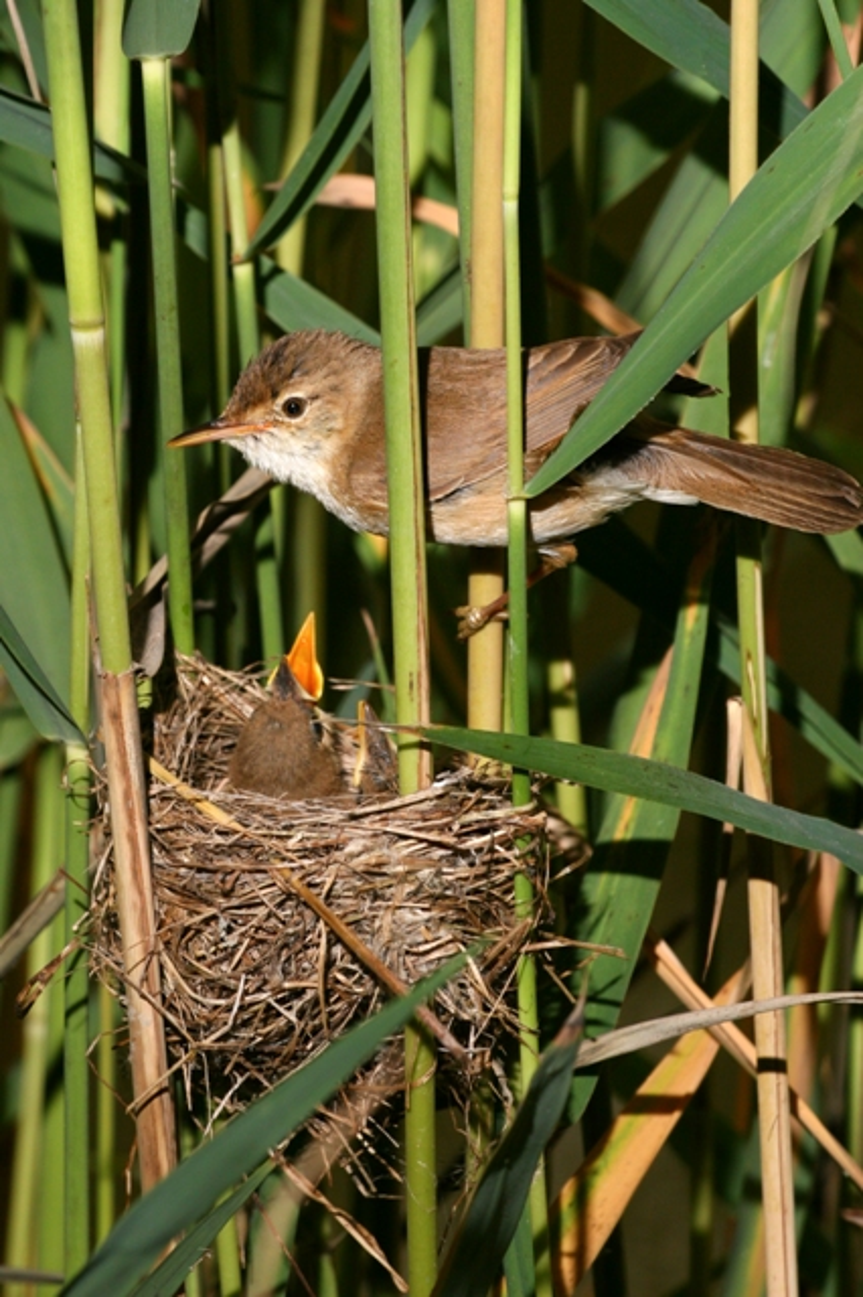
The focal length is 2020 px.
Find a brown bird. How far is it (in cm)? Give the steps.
Position in the image: (286, 746)
Opposite edges: (282, 659), (294, 799)
Span in the image = √((294 − 282)² + (799 − 659)²) = 141 px
Actual span ≈ 2.7 cm
Distance from the camera = focal length × actual span / span in the image = 2020 × 2.7 / 141 = 38.7 cm
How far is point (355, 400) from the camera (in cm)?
39.7
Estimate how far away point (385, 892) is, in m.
0.327
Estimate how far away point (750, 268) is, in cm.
27.6
